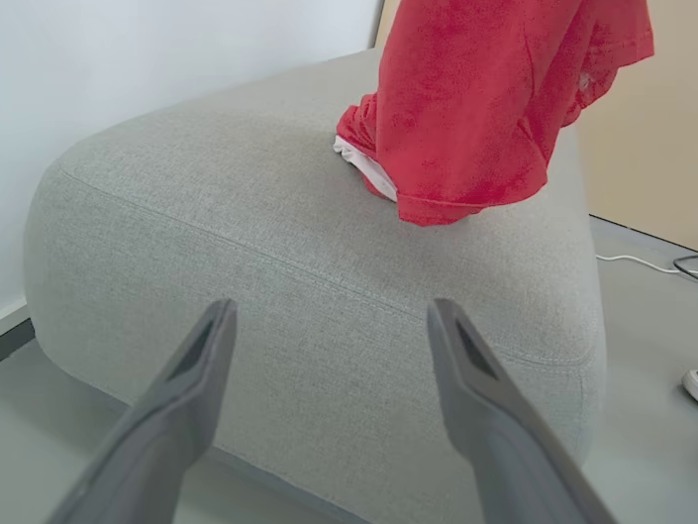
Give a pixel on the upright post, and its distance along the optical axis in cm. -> upright post not found
Can you tell if the seat at (x=309, y=249) is more than 20 centimetres away from the camera? -> yes
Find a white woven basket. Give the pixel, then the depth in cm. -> not in the image
What is the depth value of the spot at (x=107, y=324) (cm)? -> 42.4 centimetres
